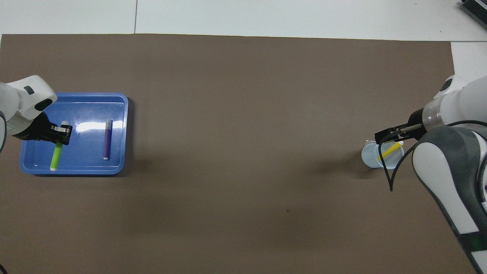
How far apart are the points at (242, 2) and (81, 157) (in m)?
0.78
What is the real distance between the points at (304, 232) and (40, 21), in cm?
118.3
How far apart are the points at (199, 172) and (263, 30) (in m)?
0.55
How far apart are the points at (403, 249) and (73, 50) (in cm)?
130.4
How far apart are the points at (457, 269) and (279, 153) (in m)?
0.66
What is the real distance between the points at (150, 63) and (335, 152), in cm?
71.1
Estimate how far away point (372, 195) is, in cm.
85.8
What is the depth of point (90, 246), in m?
0.82
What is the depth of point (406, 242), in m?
0.84
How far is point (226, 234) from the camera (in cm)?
83.5
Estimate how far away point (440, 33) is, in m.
0.94
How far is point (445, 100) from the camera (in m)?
0.46
